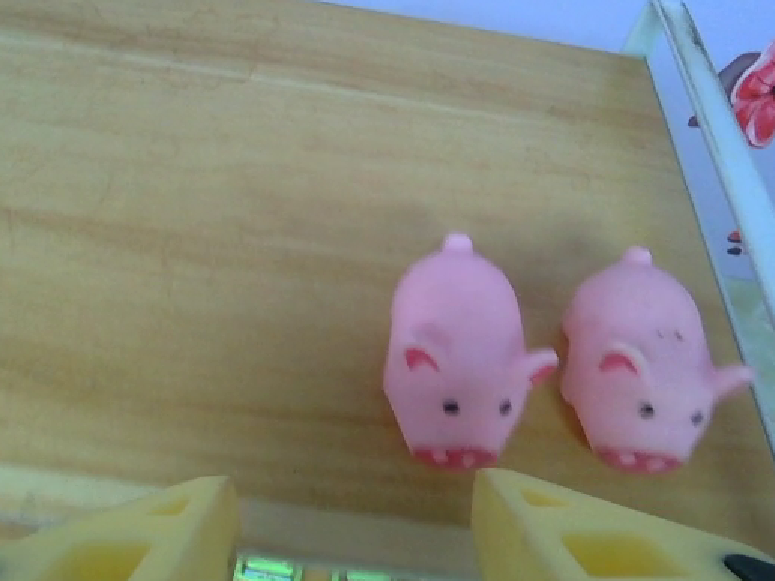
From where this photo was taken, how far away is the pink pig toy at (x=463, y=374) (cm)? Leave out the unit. 11.7
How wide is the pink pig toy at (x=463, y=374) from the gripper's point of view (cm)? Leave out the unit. 3.3
